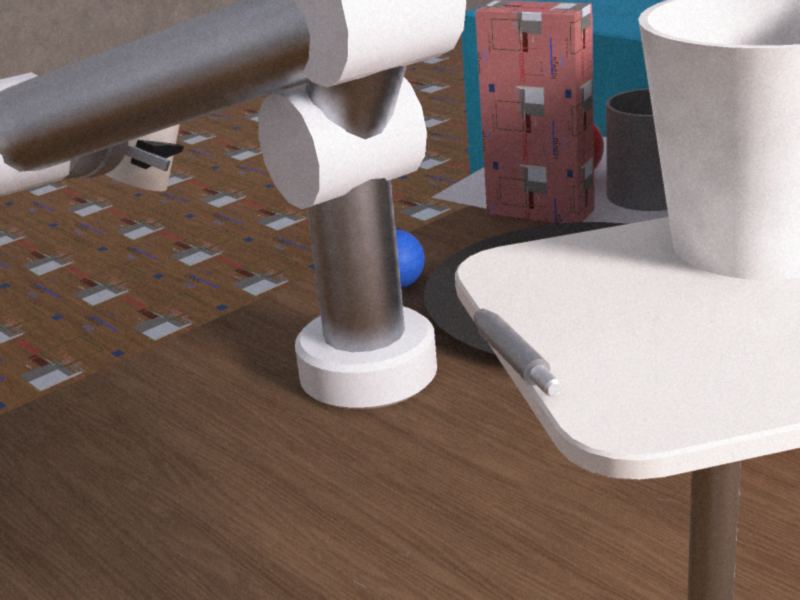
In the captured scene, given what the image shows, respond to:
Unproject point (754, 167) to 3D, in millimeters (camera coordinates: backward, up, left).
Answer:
(-361, 42, -111)

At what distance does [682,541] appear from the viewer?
0.624m

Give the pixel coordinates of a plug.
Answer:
[516,351]

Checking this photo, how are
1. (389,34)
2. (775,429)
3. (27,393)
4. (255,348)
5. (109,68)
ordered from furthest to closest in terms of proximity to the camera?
(27,393) > (255,348) > (109,68) > (389,34) > (775,429)

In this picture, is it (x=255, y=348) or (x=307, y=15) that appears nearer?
(x=307, y=15)

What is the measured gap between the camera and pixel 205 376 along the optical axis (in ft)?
2.736

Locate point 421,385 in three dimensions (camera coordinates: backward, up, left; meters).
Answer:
(-0.782, -0.058, -0.015)

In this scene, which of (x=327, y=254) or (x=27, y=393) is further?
(x=27, y=393)

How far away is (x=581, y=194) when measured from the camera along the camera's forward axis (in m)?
1.012

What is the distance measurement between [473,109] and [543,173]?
166.7 cm

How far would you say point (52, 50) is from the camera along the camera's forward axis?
428.0 centimetres

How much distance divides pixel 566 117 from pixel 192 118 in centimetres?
38.1

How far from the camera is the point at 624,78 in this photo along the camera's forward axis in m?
2.294

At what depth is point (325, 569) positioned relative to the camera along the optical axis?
0.629m

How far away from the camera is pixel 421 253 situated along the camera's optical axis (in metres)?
0.921

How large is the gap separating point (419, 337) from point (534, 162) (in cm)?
29.0

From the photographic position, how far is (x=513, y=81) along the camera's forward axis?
0.989m

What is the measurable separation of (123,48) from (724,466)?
46.9cm
